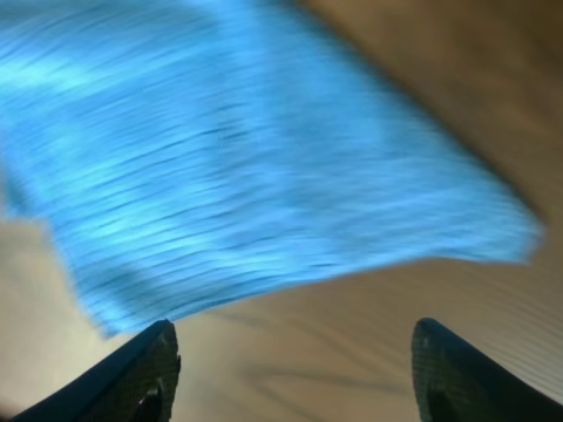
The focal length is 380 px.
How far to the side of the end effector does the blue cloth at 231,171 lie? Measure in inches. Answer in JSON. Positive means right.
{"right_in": -1.3}

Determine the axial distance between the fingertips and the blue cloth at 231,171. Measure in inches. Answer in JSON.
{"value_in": 5.0}

